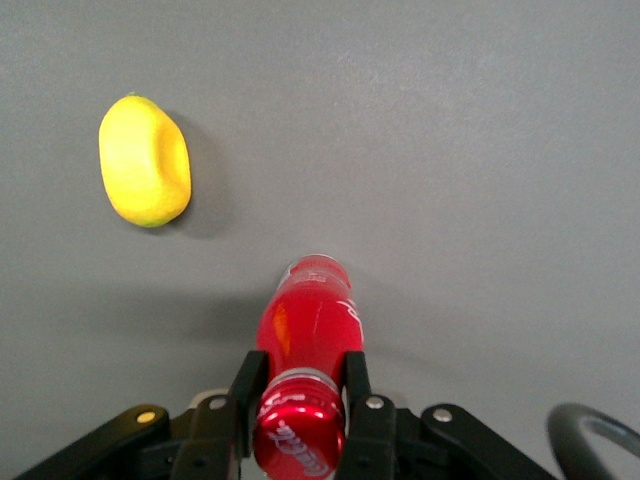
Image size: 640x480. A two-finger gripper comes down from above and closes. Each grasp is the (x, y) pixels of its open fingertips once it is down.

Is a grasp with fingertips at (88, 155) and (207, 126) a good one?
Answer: Yes

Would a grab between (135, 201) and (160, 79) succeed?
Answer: No

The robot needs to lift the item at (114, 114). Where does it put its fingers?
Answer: [[140, 91], [157, 232]]

